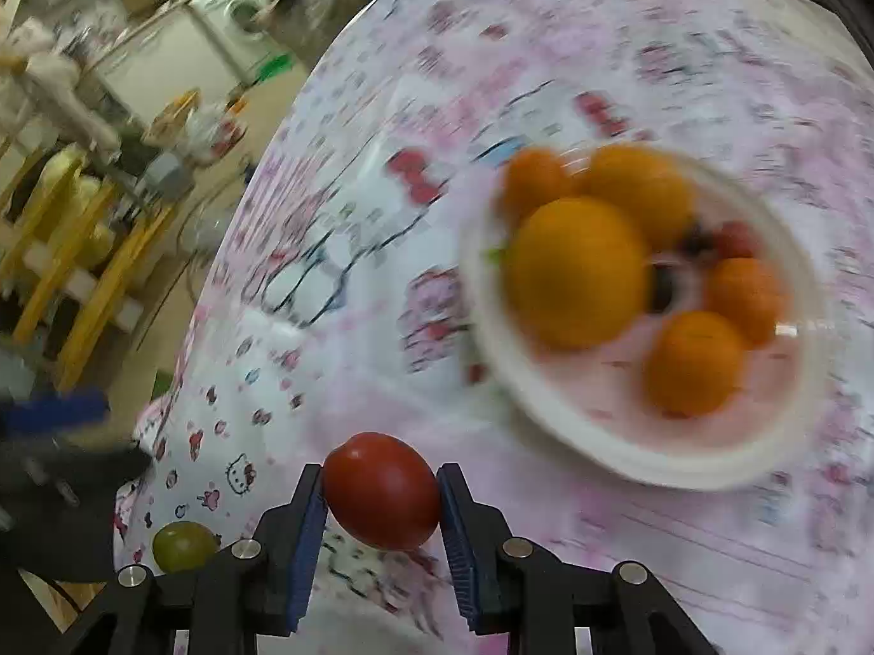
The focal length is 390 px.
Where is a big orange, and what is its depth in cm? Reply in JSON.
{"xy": [575, 273], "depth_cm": 12.7}
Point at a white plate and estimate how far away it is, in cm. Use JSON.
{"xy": [589, 402], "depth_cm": 14.5}
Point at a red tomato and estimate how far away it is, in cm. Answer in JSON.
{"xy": [382, 491], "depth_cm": 11.0}
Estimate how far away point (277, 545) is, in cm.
8.0
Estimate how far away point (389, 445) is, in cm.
12.0
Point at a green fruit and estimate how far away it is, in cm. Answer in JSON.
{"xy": [183, 546], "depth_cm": 15.4}
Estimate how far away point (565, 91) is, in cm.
21.8
